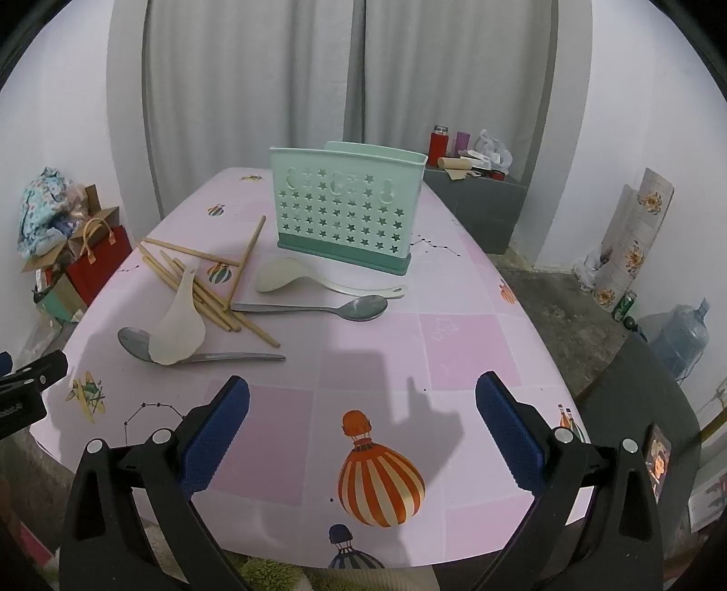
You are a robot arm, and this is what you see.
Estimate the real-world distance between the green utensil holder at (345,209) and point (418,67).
1188 mm
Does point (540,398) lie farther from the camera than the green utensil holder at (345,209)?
nope
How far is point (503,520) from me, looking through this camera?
139 mm
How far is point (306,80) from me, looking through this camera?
920 mm
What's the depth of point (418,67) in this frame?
939 mm
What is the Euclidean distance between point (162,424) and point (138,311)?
169 mm
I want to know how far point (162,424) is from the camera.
179 mm
